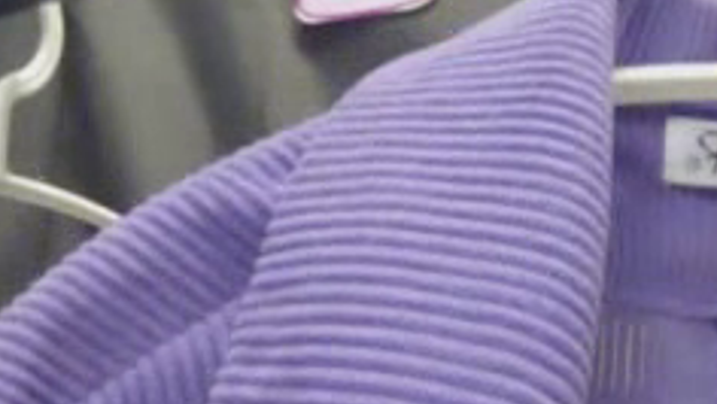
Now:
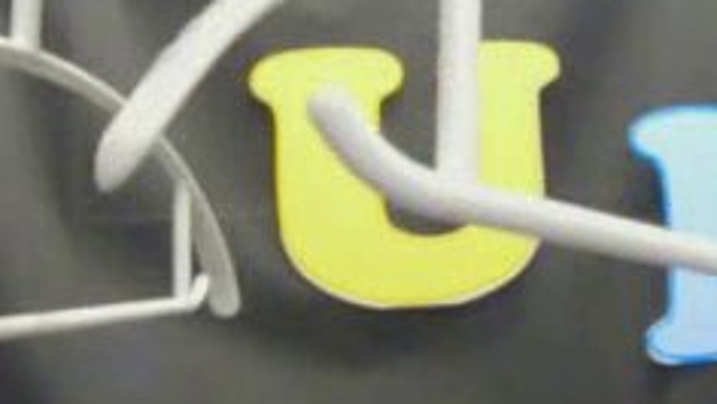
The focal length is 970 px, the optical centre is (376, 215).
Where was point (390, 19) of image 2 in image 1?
hidden
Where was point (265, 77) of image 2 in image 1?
hidden
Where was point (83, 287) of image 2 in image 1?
hidden
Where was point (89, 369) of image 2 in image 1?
out of view
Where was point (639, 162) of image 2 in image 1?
out of view
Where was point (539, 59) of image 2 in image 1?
out of view
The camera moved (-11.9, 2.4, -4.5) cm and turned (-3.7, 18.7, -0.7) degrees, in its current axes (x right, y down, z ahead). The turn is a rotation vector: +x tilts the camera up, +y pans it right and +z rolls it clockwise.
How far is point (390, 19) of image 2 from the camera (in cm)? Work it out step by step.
In image 1: hidden, so can't triangulate
Depth by eye ≈ 106.6 cm
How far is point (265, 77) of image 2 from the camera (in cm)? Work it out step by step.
In image 1: hidden, so can't triangulate
Depth by eye ≈ 104.3 cm
